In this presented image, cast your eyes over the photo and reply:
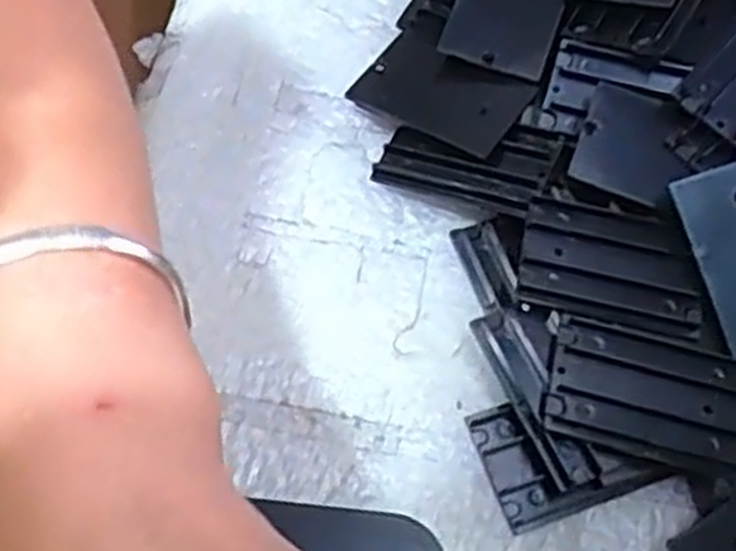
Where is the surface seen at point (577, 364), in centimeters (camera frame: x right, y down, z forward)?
(5.9, 2.5, 26.6)

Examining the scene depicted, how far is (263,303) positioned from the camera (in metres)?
0.284

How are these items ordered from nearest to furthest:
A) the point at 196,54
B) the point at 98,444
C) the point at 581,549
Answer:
the point at 98,444 → the point at 581,549 → the point at 196,54

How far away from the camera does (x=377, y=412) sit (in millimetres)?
276

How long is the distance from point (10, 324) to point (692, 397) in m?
0.185

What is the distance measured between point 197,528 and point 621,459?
14.6cm

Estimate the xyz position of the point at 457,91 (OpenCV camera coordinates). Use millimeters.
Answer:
(30, -63, 315)

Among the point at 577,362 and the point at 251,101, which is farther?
the point at 251,101

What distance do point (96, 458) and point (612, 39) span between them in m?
0.223

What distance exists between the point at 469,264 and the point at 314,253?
50mm

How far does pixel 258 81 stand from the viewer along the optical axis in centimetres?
31.8

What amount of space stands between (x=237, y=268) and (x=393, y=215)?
55mm

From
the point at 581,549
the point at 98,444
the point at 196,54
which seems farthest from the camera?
the point at 196,54

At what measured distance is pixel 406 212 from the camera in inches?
12.01

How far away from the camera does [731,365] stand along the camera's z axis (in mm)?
268

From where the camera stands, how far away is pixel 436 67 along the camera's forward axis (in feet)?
1.045

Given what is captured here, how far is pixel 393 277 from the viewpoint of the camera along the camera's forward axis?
297 millimetres

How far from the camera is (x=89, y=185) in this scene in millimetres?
204

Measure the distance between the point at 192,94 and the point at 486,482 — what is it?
0.162 m

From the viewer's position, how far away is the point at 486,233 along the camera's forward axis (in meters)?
0.296

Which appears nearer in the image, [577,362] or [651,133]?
[577,362]

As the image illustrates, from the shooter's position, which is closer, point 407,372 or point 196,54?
point 407,372

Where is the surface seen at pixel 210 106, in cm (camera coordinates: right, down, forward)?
(-5.4, -5.8, 31.5)
